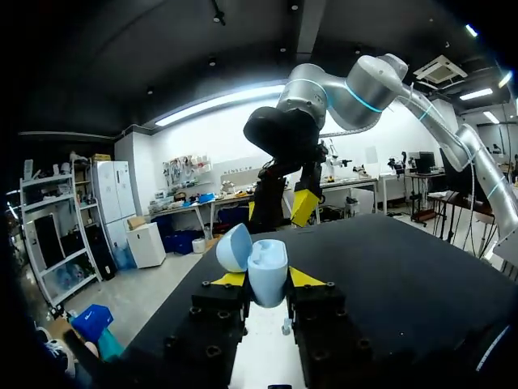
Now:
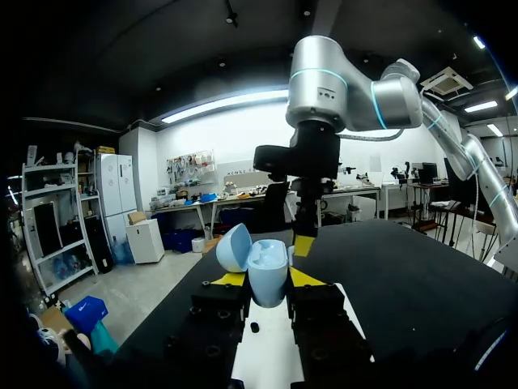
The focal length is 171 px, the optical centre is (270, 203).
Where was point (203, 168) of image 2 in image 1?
[199, 168]
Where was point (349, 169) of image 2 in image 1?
[345, 162]
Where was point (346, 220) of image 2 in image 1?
[345, 213]
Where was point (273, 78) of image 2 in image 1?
[264, 74]
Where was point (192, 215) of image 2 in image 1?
[191, 217]
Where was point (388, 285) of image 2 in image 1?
[378, 286]
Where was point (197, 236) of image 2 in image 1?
[198, 237]
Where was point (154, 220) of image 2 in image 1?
[154, 224]
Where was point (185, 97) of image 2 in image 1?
[178, 99]
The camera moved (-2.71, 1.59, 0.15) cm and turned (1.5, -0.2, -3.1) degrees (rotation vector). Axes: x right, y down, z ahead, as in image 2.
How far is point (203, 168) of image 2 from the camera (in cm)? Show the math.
In image 1: (199, 168)
Lens distortion: too large to triangulate
Depth: about 307.2 cm
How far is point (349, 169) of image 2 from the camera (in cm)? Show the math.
In image 1: (345, 162)
Lens distortion: too large to triangulate
Depth: about 246.2 cm
